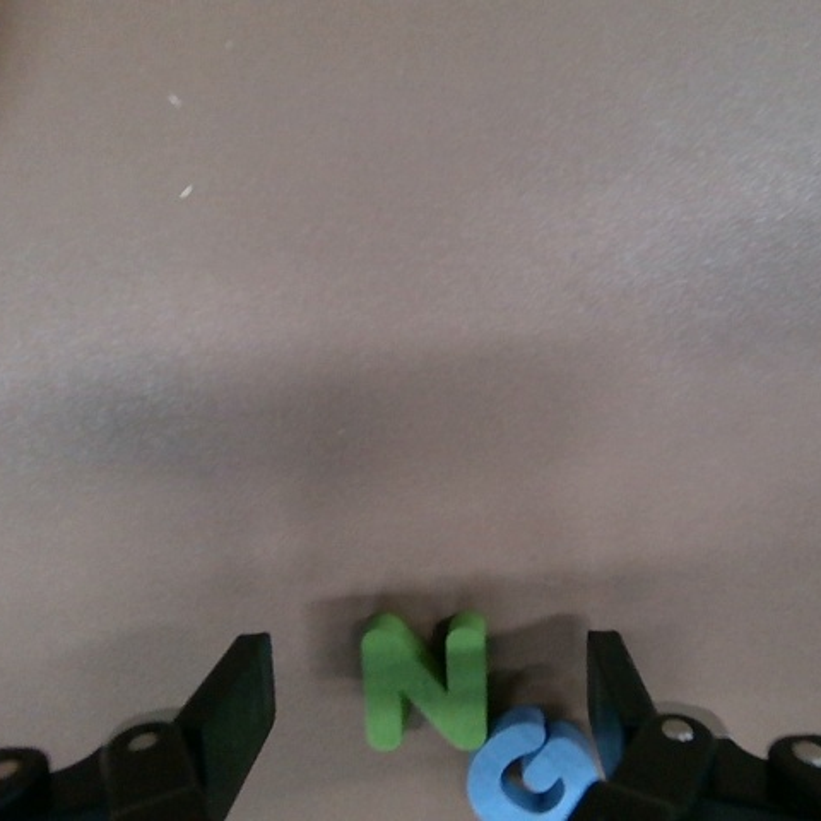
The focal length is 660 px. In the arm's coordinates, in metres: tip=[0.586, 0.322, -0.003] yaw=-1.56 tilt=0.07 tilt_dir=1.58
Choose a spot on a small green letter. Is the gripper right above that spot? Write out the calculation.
Small green letter: pixel (402, 676)
Spot straight below the gripper: (429, 654)
Error right in the image ≈ -0.005 m
Error up in the image ≈ -0.002 m
Image right, in the arm's axes = (cos(yaw), sin(yaw)) = (cos(-1.56), sin(-1.56)) = (0.011, -1.000)
Image up, in the arm's axes = (-sin(yaw), cos(yaw)) = (1.000, 0.011)
Move = error right × image right + error up × image up = -0.005 × (0.011, -1.000) + (-0.002) × (1.000, 0.011) = (-0.002, 0.005) m
New position = tip + move = (0.586, 0.322) + (-0.002, 0.005) = (0.584, 0.327) m
Length of the move = √((-0.002)² + 0.005²) = 0.005 m
Lined up (within 0.02 m)? 0.005 < 0.02, so yes
